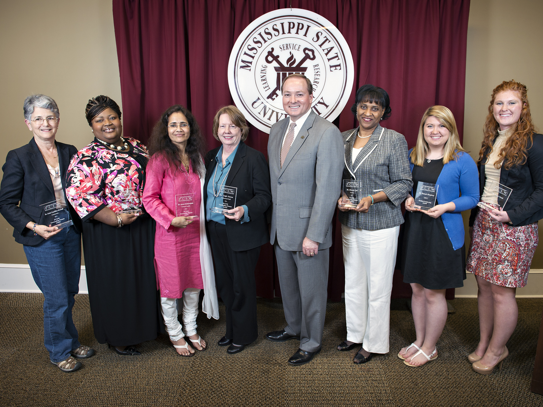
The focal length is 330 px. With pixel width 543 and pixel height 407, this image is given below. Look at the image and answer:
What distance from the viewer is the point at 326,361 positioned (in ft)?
6.92

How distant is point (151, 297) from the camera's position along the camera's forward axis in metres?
2.15

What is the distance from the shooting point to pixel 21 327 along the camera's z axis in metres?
2.59

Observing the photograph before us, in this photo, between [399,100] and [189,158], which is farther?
[399,100]

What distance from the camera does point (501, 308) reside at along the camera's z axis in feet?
6.18

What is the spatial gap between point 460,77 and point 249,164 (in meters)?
1.89

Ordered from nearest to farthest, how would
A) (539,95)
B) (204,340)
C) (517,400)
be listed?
(517,400) < (204,340) < (539,95)

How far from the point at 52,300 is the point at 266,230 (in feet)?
4.51

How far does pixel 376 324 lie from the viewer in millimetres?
2035

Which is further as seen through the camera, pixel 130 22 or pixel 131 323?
pixel 130 22

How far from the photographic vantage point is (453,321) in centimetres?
259

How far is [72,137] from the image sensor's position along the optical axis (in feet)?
9.89

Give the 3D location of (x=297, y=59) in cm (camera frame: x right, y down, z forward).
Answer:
(20, -113, 259)

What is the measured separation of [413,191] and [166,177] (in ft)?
4.89

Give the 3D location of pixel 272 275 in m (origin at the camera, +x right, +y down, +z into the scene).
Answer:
(0.01, 0.63, 2.89)

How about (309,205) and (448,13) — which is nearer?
(309,205)

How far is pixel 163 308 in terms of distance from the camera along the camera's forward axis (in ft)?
7.04

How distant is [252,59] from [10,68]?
2.20 metres

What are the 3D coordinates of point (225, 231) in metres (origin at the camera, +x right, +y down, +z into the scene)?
(-0.28, 0.17, 2.05)

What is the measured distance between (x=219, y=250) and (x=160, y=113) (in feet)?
4.38

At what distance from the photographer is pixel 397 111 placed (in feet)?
8.62

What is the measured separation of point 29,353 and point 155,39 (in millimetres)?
2449

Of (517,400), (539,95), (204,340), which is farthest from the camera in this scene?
(539,95)
